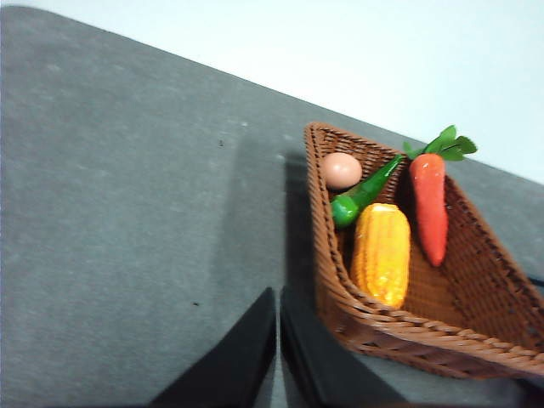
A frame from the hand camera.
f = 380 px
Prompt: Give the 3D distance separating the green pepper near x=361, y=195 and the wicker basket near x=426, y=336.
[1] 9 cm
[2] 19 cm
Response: 2

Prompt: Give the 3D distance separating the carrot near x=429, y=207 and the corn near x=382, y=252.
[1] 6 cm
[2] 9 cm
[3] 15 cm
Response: 3

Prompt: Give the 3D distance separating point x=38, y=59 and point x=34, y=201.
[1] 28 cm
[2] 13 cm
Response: 1

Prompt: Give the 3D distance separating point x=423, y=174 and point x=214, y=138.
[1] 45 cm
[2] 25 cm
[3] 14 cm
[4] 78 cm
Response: 2

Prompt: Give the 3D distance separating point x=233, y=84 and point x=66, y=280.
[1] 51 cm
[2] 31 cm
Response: 1

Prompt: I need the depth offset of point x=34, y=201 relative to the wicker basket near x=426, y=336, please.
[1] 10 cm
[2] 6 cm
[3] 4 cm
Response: 2

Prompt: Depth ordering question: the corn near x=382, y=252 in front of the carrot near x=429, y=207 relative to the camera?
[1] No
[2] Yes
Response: 2

